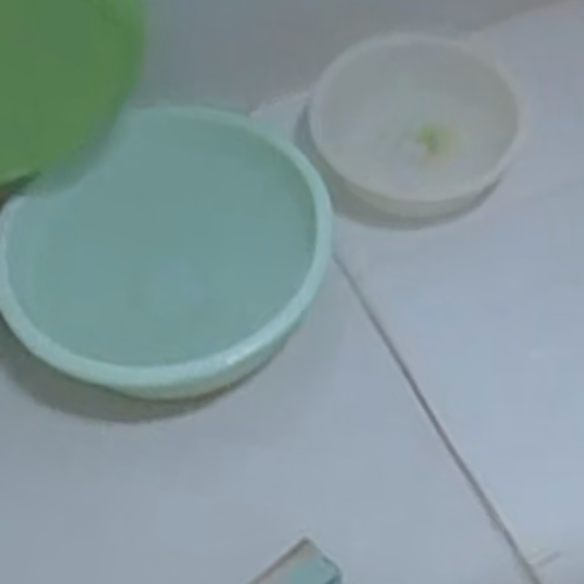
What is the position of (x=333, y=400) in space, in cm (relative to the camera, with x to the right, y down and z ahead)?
(5.0, 12.8, 124.8)

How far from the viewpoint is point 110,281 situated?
110.3 centimetres

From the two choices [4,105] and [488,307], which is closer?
[4,105]

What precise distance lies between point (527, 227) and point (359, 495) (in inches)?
15.20

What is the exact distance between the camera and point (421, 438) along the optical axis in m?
1.230

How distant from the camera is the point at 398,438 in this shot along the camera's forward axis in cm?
123.7

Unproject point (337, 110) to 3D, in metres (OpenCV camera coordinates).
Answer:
(0.058, -0.230, 1.334)

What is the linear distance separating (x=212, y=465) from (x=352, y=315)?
0.260 metres

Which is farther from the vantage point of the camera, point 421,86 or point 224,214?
point 421,86

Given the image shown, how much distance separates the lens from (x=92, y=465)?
4.289 feet

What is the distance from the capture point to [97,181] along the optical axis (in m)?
1.096

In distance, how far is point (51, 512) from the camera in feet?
4.208

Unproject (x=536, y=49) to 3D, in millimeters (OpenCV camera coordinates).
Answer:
(312, -310, 1324)

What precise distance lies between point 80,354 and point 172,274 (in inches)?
4.82

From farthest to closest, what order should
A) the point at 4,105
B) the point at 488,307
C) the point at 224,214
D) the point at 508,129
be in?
1. the point at 508,129
2. the point at 488,307
3. the point at 224,214
4. the point at 4,105

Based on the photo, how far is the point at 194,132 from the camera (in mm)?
1141

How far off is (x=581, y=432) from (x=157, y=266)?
525 mm

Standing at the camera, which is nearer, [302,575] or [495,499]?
[302,575]

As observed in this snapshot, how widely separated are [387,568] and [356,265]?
36.8 centimetres

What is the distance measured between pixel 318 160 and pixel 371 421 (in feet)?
1.020

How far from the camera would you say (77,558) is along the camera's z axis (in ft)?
4.166

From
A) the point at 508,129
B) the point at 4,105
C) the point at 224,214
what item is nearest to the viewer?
the point at 4,105

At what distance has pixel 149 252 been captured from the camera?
43.64 inches
